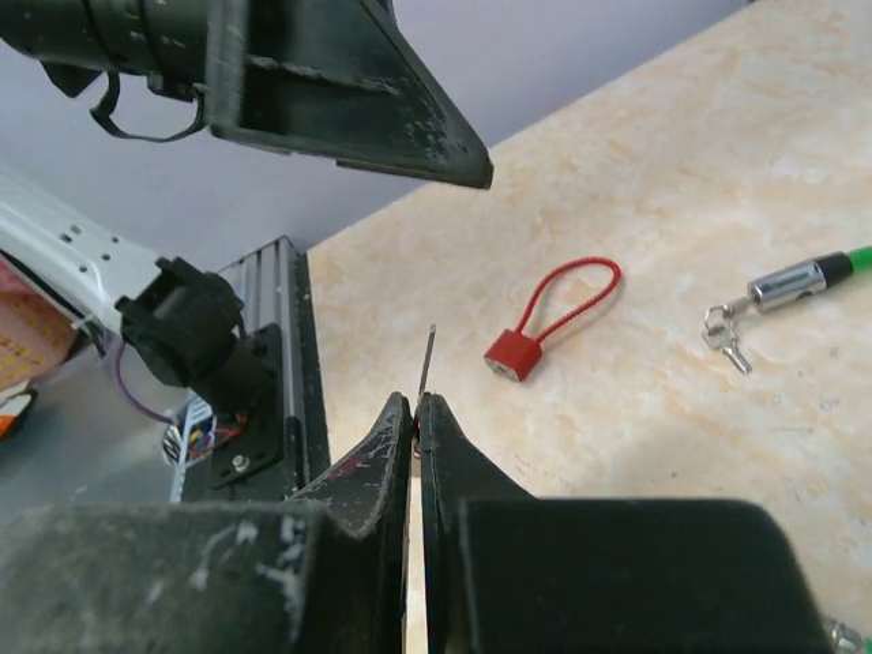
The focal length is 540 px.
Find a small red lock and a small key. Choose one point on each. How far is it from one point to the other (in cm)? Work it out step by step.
Small red lock: pixel (515, 353), depth ~ 40.0 cm
Small key: pixel (722, 339), depth ~ 35.1 cm
Gap across the image ~ 13.0 cm
Depth gap = 40.0 - 35.1 = 4.9 cm
Total distance = sqrt(gap across the image**2 + depth gap**2) = sqrt(13.0**2 + 4.9**2) = 13.9 cm
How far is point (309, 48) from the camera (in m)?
0.17
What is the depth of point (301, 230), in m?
0.78
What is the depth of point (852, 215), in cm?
37.9
